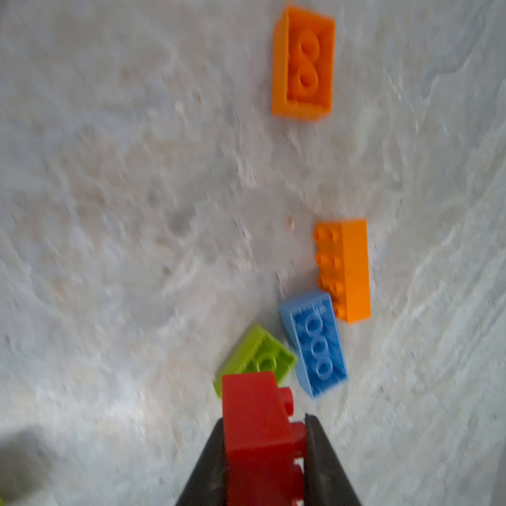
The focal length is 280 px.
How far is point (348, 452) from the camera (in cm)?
25.1
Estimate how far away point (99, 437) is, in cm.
17.4
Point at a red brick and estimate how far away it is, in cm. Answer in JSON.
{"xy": [259, 438], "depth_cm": 7.6}
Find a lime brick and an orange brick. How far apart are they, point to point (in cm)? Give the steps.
Lime brick: pixel (259, 355), depth ≈ 18.2 cm
Orange brick: pixel (345, 270), depth ≈ 18.3 cm
Offset in the image plane ≈ 7.5 cm
Depth offset = 18.3 - 18.2 = 0.1 cm
Straight-line distance = √(offset in the image plane² + depth offset²) = √(7.5² + 0.1²) = 7.5 cm
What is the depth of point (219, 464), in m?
0.073
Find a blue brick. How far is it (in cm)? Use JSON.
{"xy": [316, 347], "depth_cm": 19.9}
